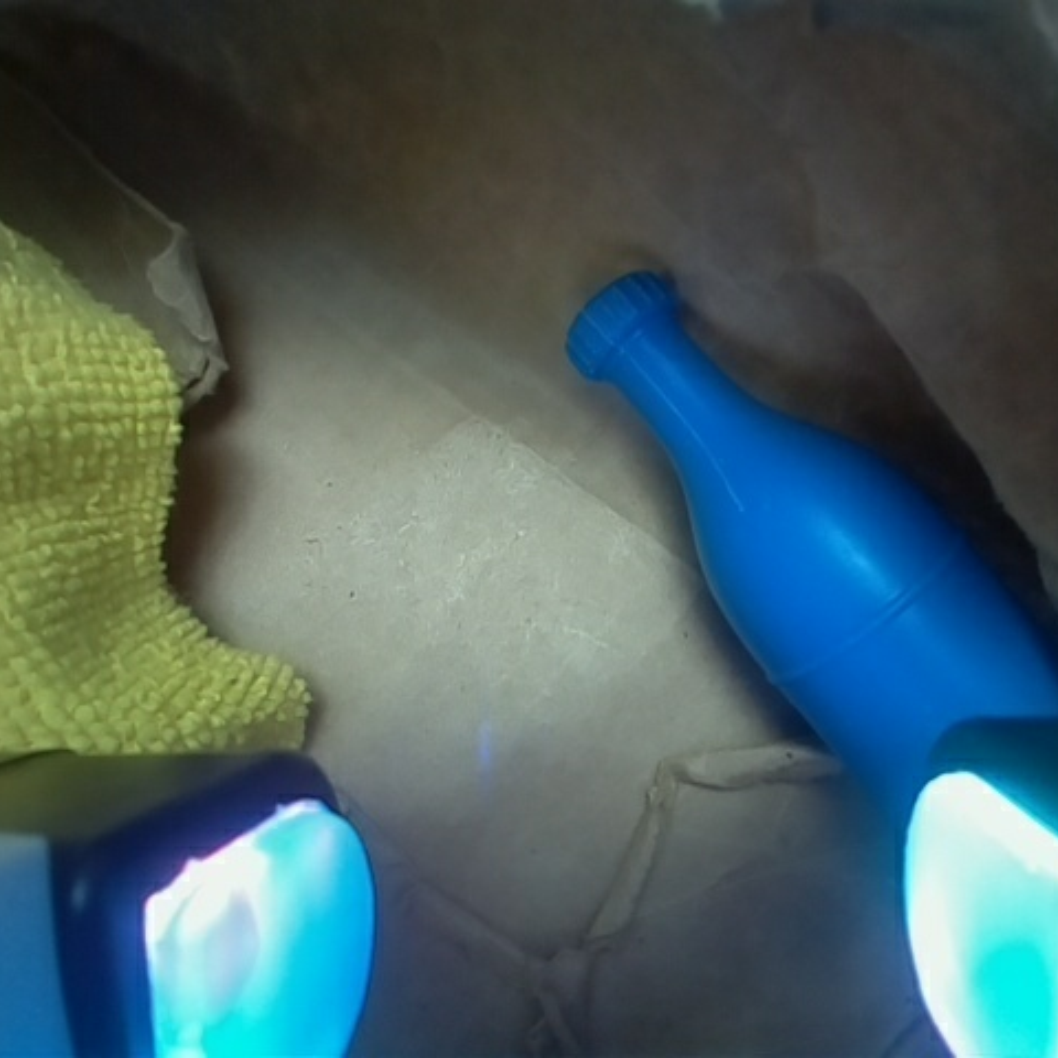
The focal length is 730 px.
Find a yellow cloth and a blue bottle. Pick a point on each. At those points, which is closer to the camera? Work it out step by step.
Yellow cloth: at (60, 638), depth ≈ 7.3 cm
Blue bottle: at (854, 589), depth ≈ 9.5 cm
Depths: 7.3 < 9.5
Closer: yellow cloth
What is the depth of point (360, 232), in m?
0.121
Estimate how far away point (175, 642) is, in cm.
9.0
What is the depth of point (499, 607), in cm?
11.8
